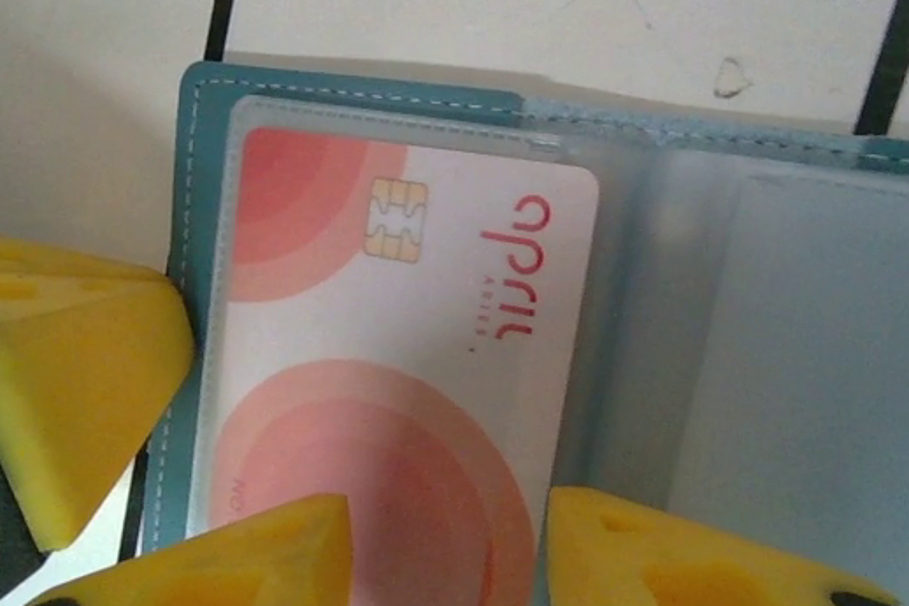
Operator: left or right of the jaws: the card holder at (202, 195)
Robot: left
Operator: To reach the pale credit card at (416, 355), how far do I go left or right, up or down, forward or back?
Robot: 0.004 m left, 0.018 m up, 0.015 m forward
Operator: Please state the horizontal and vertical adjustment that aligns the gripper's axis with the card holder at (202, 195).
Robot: 0.041 m left, 0.032 m up
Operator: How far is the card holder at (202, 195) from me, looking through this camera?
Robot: 0.117 m
